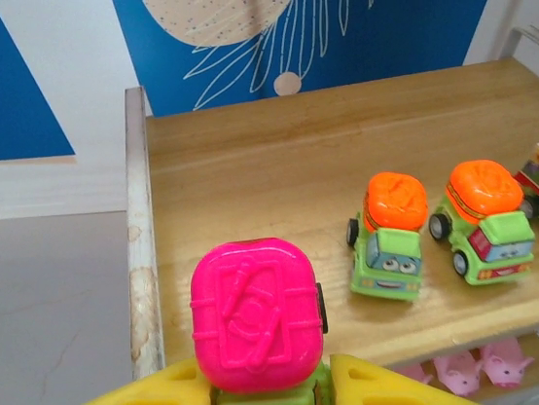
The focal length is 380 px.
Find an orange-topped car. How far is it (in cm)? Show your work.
Pixel: (479, 216)
Edges: (463, 162), (495, 282)
Size in the image = √((495 - 463)² + (282 - 162)²) = 124 px
Physical size ≈ 5.5 cm
Depth = focal length × physical size / size in the image = 380 × 5.5 / 124 = 16.9 cm
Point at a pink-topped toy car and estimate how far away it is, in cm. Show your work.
Pixel: (256, 294)
Edges: (252, 240), (264, 392)
Size in the image = √((264 - 252)² + (392 - 240)²) = 152 px
Physical size ≈ 2.9 cm
Depth = focal length × physical size / size in the image = 380 × 2.9 / 152 = 7.2 cm
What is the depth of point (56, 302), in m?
0.553
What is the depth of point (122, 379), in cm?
48.3
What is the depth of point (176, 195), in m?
0.216
